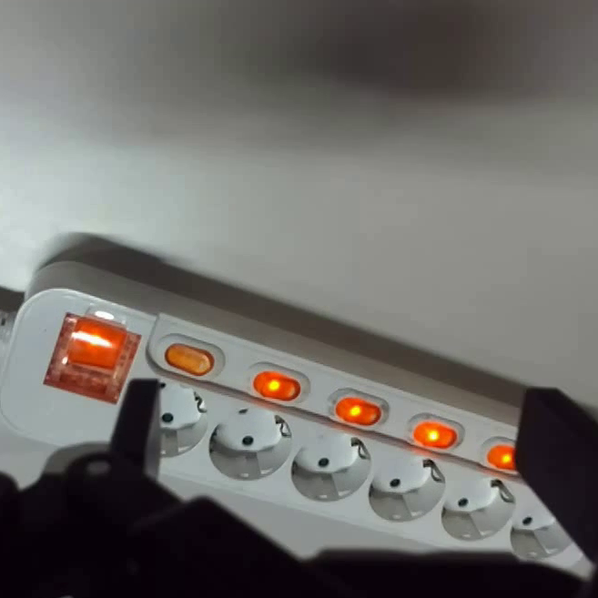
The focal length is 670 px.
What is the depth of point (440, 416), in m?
0.317
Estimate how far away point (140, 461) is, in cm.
12.7
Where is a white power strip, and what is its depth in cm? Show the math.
Pixel: (312, 453)
Edge pixels: (277, 503), (328, 346)
Span in the image = sqrt((328 - 277)**2 + (503 - 346)**2) = 165 px
Actual span ~ 8.1 cm
Distance = focal length * actual span / span in the image = 670 * 8.1 / 165 = 32.9 cm
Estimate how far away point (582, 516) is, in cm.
13.4
